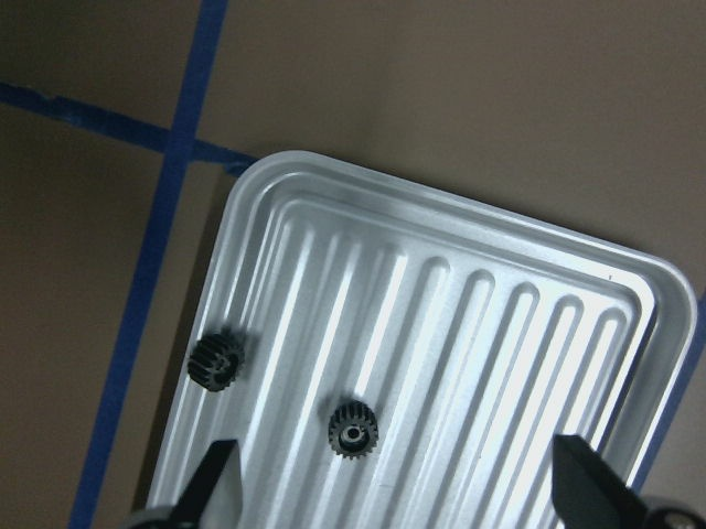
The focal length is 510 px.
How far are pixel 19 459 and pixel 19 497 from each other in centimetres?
1.9

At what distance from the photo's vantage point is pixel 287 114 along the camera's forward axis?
0.211 metres

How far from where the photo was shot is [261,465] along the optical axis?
0.763 ft

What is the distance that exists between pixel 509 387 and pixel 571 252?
0.065 m

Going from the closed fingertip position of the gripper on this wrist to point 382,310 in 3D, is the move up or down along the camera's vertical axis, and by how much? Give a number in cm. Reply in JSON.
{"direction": "up", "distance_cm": 3.8}

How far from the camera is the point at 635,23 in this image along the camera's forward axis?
20.8 centimetres

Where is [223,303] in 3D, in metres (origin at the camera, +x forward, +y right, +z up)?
(0.218, -0.056, -0.017)

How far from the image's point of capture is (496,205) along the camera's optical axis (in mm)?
218

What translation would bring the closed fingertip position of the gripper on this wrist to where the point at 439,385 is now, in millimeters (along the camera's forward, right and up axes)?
(68, 26, 4)

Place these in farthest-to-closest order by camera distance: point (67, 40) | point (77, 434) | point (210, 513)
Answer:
point (77, 434)
point (67, 40)
point (210, 513)

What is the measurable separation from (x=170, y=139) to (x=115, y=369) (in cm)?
10.4

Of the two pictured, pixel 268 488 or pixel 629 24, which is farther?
pixel 268 488

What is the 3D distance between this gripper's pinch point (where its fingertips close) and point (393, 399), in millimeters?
69

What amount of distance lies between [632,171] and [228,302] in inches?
7.09

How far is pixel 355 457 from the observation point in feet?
0.763

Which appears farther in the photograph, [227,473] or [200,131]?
[200,131]

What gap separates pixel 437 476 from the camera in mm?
235

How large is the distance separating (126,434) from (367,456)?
11.0cm

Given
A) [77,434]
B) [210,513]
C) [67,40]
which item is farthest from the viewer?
[77,434]

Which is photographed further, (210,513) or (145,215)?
(145,215)

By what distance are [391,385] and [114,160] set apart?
0.152 m

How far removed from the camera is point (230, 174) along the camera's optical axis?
8.43 inches

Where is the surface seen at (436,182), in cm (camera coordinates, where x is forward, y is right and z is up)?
(21.6, 3.4, 3.5)

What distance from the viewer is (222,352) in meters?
0.208

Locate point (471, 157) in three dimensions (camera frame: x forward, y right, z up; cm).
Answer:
(21.5, 4.9, 4.5)

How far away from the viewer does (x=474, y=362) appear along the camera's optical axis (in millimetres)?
227

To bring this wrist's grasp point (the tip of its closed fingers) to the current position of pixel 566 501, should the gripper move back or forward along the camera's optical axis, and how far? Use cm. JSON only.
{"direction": "back", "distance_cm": 2.4}
